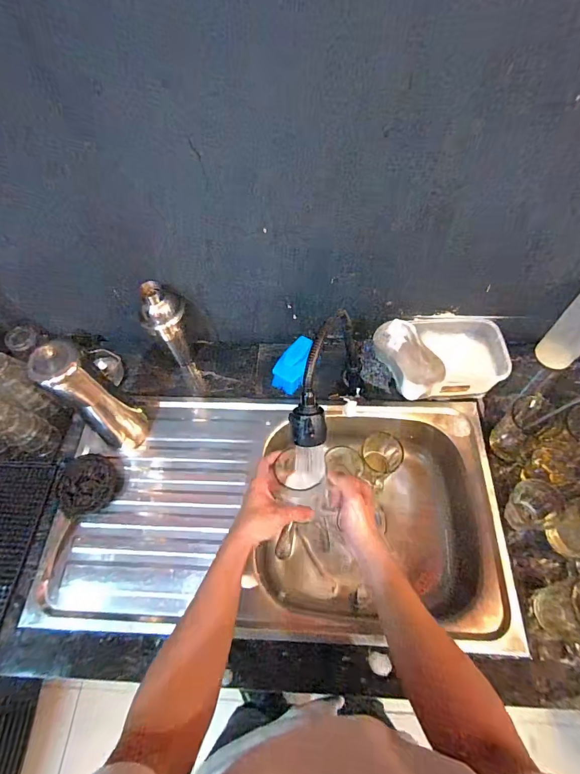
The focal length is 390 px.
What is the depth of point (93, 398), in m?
0.622
